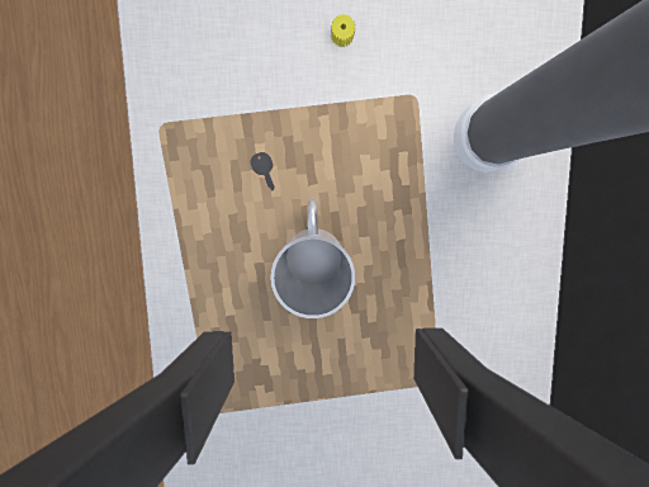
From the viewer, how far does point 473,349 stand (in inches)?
15.09

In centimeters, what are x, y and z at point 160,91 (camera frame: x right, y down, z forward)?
(-19.9, -18.4, 33.1)

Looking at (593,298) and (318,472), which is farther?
(593,298)

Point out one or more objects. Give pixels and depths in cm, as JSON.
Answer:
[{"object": "gear", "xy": [342, 31], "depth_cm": 31.5}, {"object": "key", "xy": [263, 166], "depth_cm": 34.1}, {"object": "mug", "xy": [312, 272], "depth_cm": 35.8}]

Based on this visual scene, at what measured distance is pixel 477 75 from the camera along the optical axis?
0.341m

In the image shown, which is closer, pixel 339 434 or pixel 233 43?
pixel 233 43

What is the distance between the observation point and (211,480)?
1.291 ft

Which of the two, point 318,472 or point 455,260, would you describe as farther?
point 318,472

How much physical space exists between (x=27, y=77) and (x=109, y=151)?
1.445 ft

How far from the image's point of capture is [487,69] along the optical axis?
0.340m

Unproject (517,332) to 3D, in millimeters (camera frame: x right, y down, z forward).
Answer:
(271, 125, 383)

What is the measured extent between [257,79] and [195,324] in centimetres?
32.2

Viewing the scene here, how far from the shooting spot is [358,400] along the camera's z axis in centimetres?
38.6

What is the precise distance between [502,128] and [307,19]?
256 mm

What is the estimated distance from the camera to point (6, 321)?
1.294 m

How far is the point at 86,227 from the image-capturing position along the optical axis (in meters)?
1.256

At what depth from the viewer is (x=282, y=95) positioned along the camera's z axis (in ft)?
1.103

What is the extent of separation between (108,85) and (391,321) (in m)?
1.535
